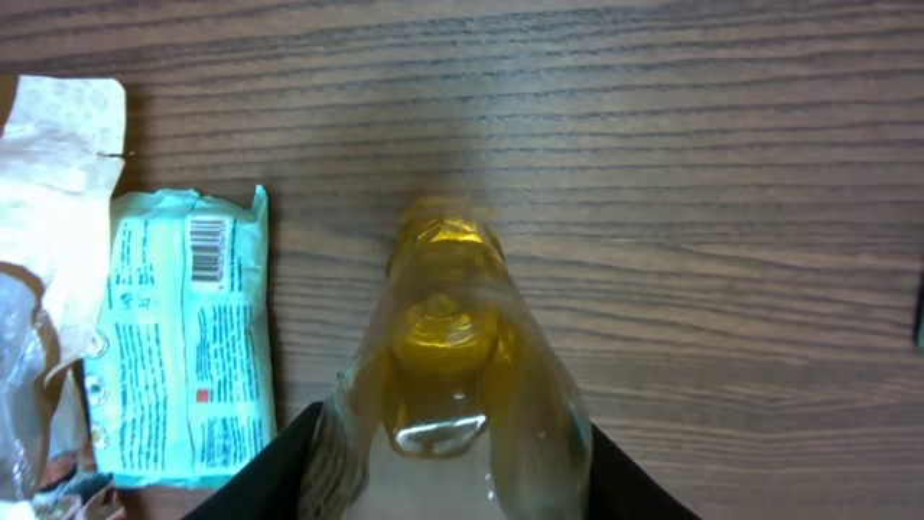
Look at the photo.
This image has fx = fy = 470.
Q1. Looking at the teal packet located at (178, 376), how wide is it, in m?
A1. approximately 0.07 meters

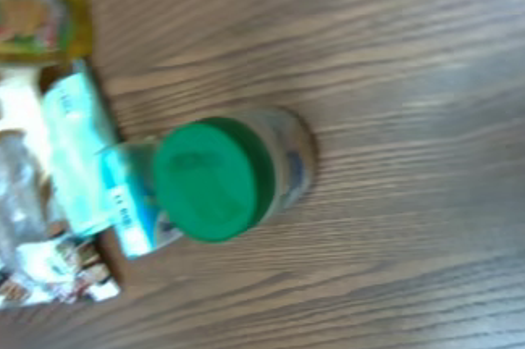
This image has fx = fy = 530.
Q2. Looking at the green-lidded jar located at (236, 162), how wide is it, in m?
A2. approximately 0.06 meters

